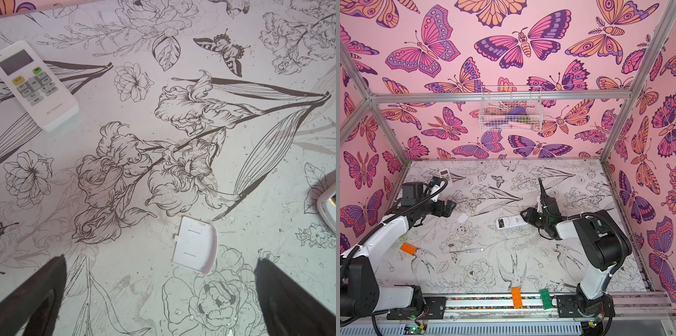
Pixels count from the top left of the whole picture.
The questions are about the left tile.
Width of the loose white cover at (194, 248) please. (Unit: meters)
It measures about 0.048 m.
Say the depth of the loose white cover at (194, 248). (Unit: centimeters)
Depth: 21.6 cm.
